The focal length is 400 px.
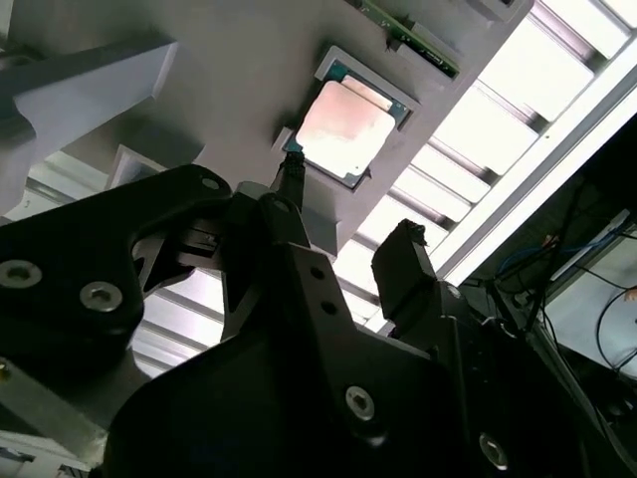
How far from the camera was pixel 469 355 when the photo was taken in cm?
8.8

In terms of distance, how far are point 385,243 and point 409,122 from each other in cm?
8.8

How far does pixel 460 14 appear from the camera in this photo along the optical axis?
0.193m

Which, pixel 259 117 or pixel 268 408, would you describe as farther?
pixel 259 117

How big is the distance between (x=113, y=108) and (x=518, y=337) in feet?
0.579

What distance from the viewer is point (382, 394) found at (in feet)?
0.226

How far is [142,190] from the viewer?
0.093m

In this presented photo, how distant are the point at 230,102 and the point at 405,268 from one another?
14.2 cm

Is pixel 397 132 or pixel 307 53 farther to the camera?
pixel 397 132

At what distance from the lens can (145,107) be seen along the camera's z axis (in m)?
0.220

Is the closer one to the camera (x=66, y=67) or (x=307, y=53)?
(x=66, y=67)

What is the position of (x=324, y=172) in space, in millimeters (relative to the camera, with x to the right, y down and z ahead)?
(5, -37, 229)

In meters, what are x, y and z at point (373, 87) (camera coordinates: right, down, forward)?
(0.029, -0.077, 0.203)

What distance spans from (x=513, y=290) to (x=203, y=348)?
1.166 meters

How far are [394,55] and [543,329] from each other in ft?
3.542

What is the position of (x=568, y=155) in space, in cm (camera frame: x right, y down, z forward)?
(15.3, -4.9, 23.8)

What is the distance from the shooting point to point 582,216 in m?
1.163

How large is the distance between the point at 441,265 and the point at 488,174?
7.2cm

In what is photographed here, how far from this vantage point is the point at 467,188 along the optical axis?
25.2 cm

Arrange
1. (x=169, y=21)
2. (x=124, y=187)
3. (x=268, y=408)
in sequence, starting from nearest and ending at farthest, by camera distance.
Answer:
1. (x=268, y=408)
2. (x=124, y=187)
3. (x=169, y=21)

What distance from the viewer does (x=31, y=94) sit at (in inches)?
4.16

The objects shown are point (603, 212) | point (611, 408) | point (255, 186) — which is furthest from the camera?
point (611, 408)

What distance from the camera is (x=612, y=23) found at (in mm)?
201
